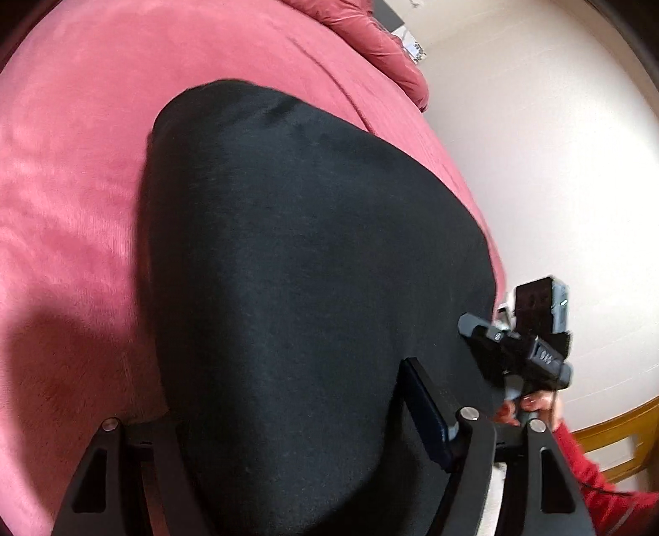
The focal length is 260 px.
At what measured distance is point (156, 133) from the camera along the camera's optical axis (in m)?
0.097

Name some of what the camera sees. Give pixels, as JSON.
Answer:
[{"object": "wooden chair", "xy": [616, 438]}, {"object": "rumpled pink duvet", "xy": [372, 42]}, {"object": "pink bed cover", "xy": [77, 164]}]

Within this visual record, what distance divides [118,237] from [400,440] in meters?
0.150

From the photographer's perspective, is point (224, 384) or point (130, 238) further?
point (130, 238)

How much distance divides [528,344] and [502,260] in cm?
185.7

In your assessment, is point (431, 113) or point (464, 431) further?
point (431, 113)

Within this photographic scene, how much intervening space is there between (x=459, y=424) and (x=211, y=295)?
0.292ft

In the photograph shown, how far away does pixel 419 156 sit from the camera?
51.7cm

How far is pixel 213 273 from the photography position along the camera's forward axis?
7.0cm

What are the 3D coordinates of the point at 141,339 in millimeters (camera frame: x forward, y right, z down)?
(78, -73, 26)

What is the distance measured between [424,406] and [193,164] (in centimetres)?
12.4

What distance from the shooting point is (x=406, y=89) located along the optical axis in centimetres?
118.4

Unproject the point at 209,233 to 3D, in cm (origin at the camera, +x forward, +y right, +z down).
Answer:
(7.4, -3.7, -1.1)

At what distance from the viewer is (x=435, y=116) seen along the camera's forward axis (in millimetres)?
1857

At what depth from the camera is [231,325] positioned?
67mm

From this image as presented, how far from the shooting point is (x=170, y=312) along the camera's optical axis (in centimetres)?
7.0

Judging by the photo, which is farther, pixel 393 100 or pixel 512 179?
pixel 512 179

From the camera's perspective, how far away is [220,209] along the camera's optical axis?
78 millimetres
